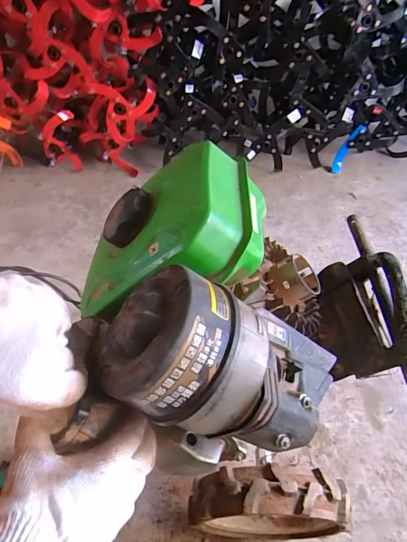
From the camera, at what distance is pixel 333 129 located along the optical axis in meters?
1.63

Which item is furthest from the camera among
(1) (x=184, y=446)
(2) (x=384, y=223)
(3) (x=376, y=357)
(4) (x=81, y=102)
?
(4) (x=81, y=102)

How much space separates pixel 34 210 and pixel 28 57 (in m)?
0.64

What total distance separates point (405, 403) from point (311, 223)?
0.77 metres

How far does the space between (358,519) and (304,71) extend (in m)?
1.50

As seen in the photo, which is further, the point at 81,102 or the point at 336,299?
the point at 81,102

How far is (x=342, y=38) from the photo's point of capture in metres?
1.53

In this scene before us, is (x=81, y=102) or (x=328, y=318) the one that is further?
(x=81, y=102)

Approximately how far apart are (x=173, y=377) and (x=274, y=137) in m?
1.48

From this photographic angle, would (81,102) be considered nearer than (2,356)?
No

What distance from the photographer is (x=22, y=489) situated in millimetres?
283

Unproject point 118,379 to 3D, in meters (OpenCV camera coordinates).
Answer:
(-0.069, 0.088, 0.291)

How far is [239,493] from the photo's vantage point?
0.64m

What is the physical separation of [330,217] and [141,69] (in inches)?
37.87

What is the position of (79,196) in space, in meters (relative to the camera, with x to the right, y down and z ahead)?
(-0.559, -0.335, 1.618)

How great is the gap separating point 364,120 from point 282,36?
1.670 ft

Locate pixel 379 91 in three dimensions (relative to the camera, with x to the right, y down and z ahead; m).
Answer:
(0.747, -0.761, 1.522)

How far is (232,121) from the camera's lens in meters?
1.61

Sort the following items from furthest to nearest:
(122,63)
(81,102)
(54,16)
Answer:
(81,102) → (122,63) → (54,16)

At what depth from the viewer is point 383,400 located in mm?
1048

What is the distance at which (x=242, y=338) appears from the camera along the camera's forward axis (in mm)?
308

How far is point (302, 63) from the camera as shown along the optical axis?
1.39m

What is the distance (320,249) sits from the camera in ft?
4.73
